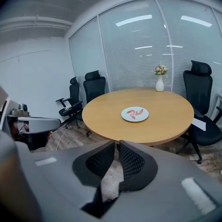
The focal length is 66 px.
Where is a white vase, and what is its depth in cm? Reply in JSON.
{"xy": [159, 86], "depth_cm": 68.8}
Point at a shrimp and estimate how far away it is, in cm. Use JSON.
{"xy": [131, 110], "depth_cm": 40.2}
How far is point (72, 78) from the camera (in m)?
1.526
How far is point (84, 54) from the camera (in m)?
1.167
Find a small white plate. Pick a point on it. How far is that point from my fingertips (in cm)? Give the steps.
Where the fingertips would meet: pixel (112, 138), depth ≈ 10.7 cm
Small white plate: pixel (135, 120), depth ≈ 31.2 cm
Ahead = object depth - fingertip depth = 31.2 - 10.7 = 20.5 cm
Right of the fingertips ≈ 9.6 cm
Down from the fingertips ≈ 1.0 cm
Total distance = √(ahead² + right² + down²) = √(20.5² + 9.6² + 1.0²) = 22.7 cm
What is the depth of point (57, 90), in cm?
136.1
